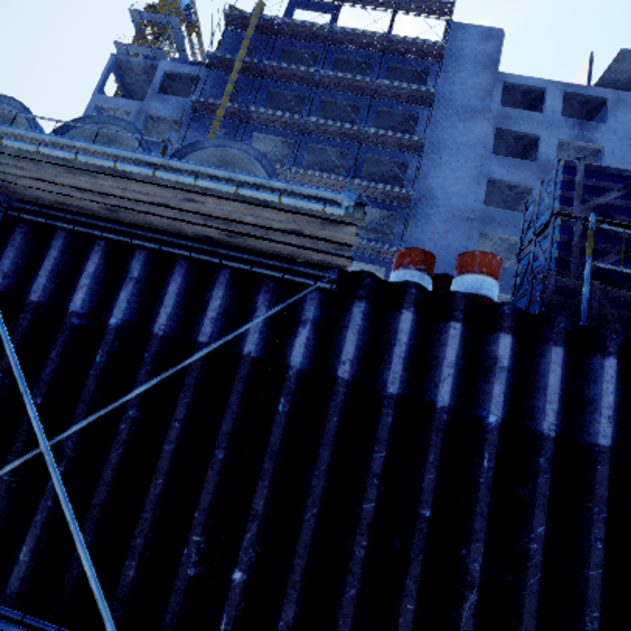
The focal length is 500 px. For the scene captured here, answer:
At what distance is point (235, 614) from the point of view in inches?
171

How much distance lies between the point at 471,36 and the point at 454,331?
39.9 metres

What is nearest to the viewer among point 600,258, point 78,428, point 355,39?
point 78,428

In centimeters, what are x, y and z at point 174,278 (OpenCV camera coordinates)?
(-158, -41, 536)

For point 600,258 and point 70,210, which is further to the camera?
point 600,258

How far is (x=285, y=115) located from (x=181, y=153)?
28.9 m

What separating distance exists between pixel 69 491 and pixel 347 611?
286 centimetres

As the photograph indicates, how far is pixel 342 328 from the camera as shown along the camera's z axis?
533 centimetres

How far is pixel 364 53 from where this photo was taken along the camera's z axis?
3731cm

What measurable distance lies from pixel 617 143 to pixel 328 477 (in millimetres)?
38489

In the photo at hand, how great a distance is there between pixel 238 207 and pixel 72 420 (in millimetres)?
2733

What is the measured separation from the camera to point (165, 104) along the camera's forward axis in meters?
35.2

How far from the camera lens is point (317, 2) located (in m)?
38.8

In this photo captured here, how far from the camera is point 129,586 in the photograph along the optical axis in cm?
436

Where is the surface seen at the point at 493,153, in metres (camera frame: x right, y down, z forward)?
(12.76, -11.96, 38.66)

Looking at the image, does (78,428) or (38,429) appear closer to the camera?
(38,429)

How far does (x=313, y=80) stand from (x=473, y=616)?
36.5m

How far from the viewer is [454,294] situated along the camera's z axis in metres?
5.47

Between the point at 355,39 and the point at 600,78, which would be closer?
the point at 355,39

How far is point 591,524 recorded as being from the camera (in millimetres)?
4802

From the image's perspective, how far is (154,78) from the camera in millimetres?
35961

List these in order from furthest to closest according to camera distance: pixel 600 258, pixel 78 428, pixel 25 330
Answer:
1. pixel 600 258
2. pixel 25 330
3. pixel 78 428

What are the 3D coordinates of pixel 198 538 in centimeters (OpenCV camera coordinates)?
(-112, 209, 453)
